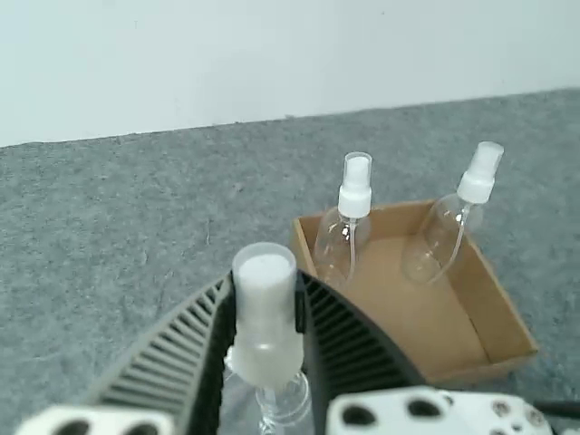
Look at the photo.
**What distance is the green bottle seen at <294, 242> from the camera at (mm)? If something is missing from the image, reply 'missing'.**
missing

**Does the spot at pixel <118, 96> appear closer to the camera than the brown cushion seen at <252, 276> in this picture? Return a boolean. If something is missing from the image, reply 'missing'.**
missing

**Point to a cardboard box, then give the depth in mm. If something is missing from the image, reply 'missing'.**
<489, 313>, 320 mm

